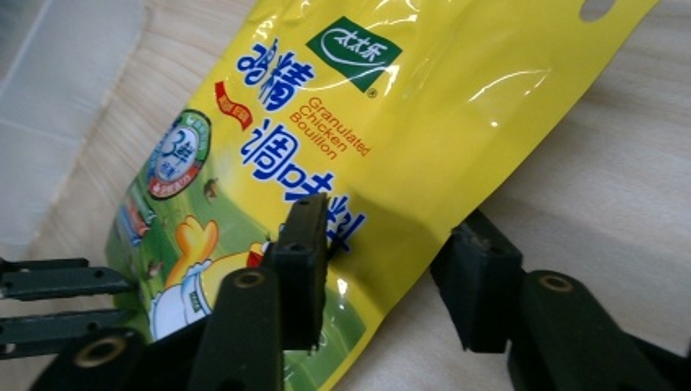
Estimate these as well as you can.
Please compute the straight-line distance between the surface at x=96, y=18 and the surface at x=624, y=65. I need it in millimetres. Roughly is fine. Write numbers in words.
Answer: two hundred sixty-six millimetres
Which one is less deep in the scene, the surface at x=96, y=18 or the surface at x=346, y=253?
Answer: the surface at x=346, y=253
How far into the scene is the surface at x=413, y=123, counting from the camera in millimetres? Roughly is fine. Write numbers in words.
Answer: ninety millimetres
